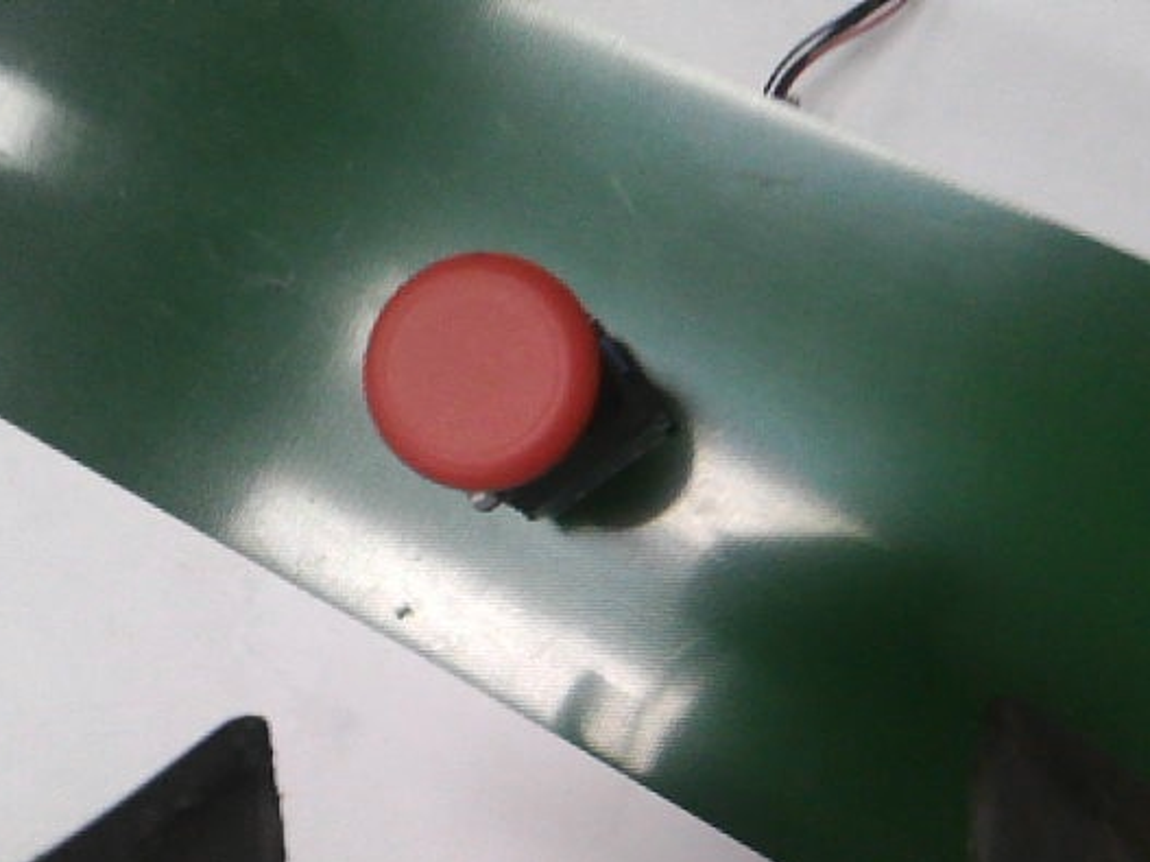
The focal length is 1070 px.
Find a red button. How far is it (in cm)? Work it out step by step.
Location: (481, 376)
Endpoints: (482, 254), (482, 489)
Size in the image = 489 − 254 = 235 px
Actual size ≈ 3.3 cm
Distance from the camera = focal length × actual size / size in the image = 1070 × 3.3 / 235 = 15.0 cm
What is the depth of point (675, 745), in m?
0.230
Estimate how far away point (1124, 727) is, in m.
0.216
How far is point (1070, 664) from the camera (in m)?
0.218
